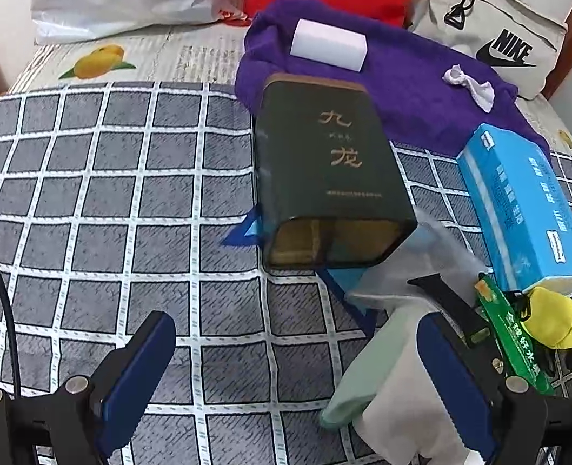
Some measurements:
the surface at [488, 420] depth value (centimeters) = 6.0
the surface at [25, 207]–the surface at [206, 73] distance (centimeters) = 21.4
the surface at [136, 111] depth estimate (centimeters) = 23.8
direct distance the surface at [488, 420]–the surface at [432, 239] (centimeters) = 19.5
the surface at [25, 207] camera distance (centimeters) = 19.1
